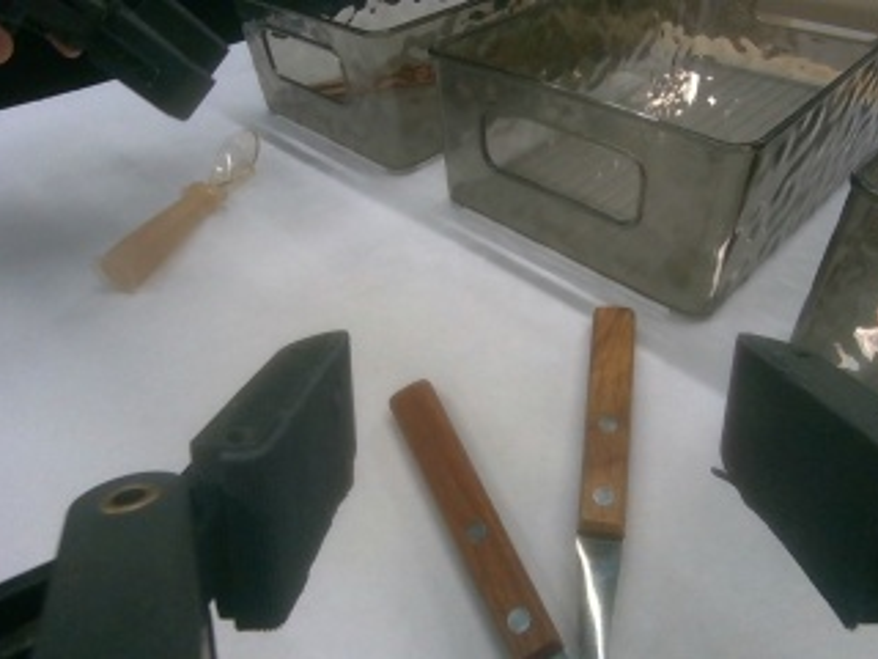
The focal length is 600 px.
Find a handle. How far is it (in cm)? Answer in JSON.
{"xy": [522, 624], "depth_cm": 14.9}
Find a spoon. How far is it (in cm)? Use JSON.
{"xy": [127, 264], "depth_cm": 27.8}
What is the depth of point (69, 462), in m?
0.20
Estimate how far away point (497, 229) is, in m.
0.29
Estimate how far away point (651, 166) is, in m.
0.21
